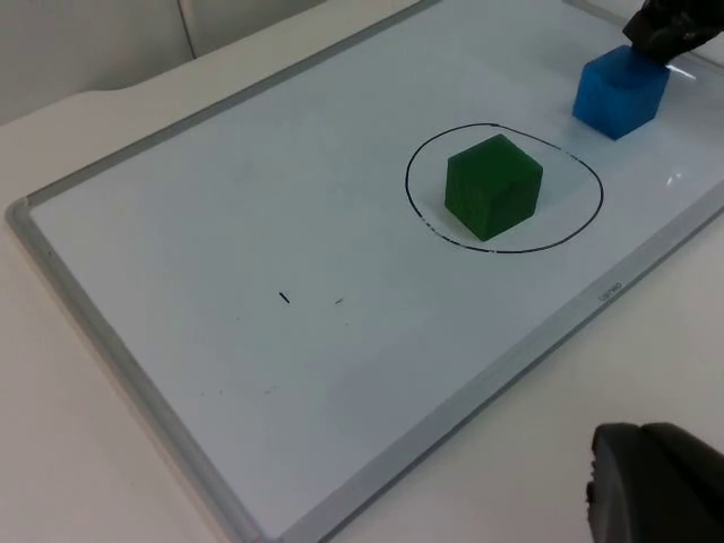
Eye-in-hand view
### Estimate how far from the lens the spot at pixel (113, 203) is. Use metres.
0.583 metres, roughly.

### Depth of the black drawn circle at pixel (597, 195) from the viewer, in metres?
Estimated at 0.551 metres.

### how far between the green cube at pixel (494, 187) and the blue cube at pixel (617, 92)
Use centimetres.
Somewhere around 17.1 centimetres.

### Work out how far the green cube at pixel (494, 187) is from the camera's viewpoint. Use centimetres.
The depth is 49.0 centimetres.

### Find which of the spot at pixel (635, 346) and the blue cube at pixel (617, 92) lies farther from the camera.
The more distant is the blue cube at pixel (617, 92).

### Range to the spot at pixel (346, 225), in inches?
About 21.5 inches.

